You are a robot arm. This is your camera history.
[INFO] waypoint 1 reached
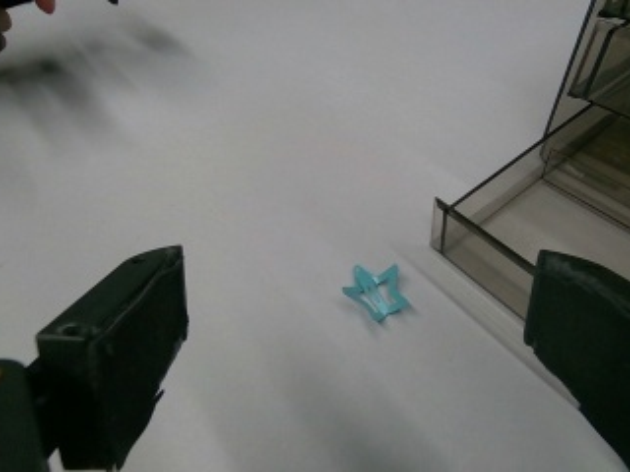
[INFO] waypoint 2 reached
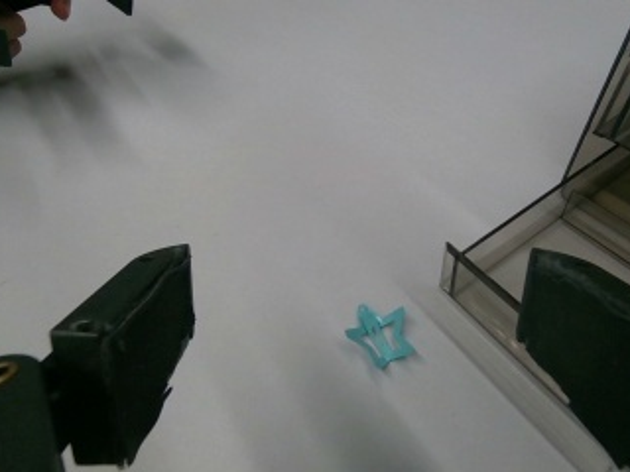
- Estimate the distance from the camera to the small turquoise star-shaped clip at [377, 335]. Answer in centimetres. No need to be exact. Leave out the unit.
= 17
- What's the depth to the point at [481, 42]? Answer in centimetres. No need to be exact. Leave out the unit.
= 30
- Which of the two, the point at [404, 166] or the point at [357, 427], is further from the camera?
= point at [404, 166]
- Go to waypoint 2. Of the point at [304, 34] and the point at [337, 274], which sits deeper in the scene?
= point at [304, 34]
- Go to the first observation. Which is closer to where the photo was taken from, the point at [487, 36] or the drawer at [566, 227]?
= drawer at [566, 227]
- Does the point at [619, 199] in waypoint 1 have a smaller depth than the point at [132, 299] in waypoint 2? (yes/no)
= No.
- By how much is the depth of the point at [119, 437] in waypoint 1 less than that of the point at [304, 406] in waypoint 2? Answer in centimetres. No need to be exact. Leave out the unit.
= 9
